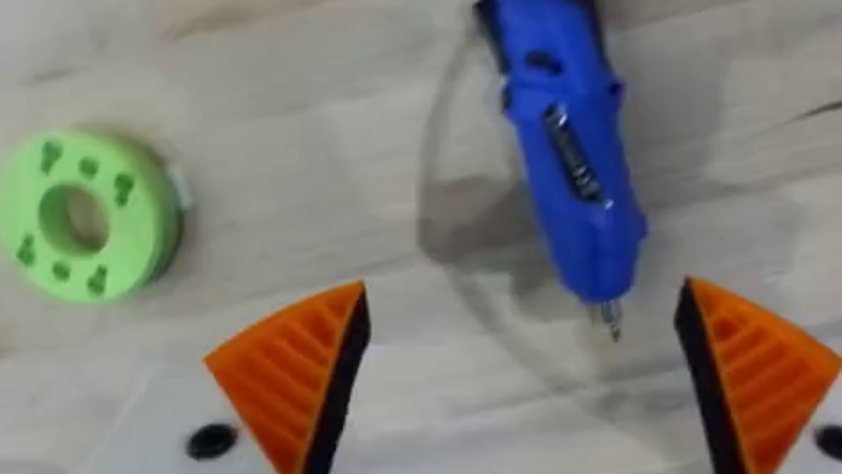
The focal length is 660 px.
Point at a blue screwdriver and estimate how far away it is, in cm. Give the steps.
Position in the image: (539, 17)
Edge pixels: (524, 154), (617, 127)
Span in the image = √((617 - 524)² + (154 - 127)²) = 97 px
Real span ≈ 4.4 cm
Distance from the camera = focal length · real span / span in the image = 660 · 4.4 / 97 = 29.9 cm
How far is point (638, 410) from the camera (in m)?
0.37
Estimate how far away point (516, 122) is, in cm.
30.0
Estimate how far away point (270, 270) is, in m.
0.36
